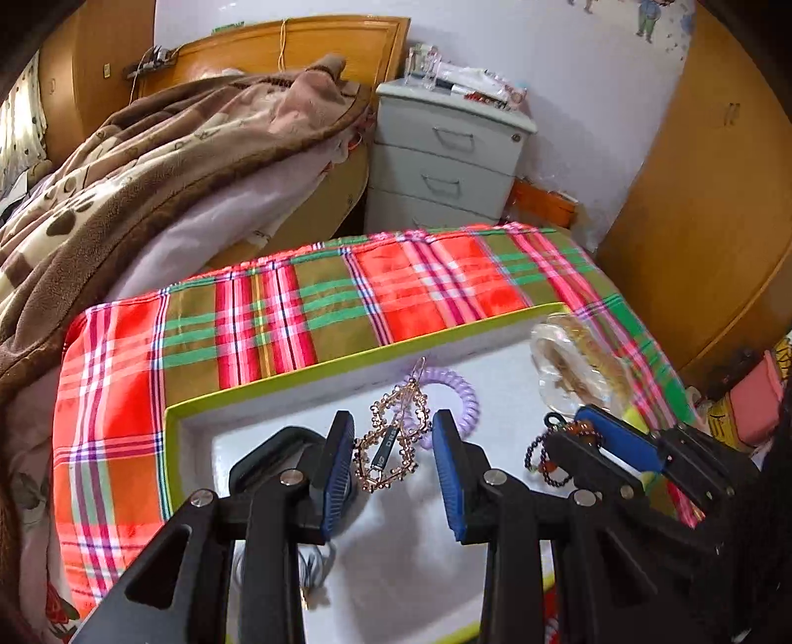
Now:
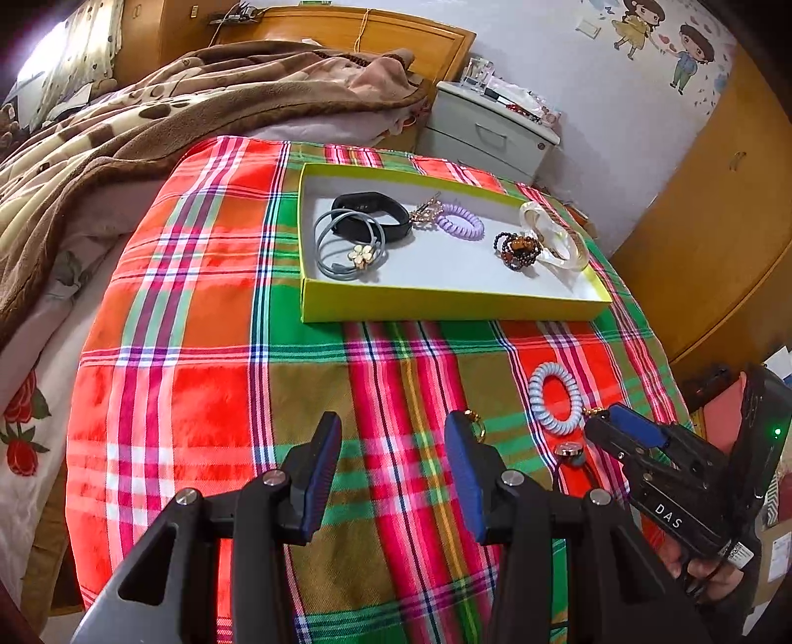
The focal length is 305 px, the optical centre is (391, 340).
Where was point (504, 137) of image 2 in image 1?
[470, 136]
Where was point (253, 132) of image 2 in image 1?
[148, 246]
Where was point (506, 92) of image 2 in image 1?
[460, 79]
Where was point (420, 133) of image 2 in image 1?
[370, 150]
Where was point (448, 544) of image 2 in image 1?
out of view
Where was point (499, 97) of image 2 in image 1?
[453, 86]
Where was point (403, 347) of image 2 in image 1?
out of view
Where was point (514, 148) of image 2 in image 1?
[484, 147]
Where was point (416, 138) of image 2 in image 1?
[368, 158]
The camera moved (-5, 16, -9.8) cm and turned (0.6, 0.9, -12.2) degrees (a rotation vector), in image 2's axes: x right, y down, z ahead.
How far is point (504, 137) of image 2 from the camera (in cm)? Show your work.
Same point in image 1: (470, 136)
Lens distortion: too large to triangulate
Depth ≈ 71.4 cm
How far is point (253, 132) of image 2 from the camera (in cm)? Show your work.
Same point in image 1: (148, 246)
Lens distortion: too large to triangulate
Depth ≈ 36.2 cm
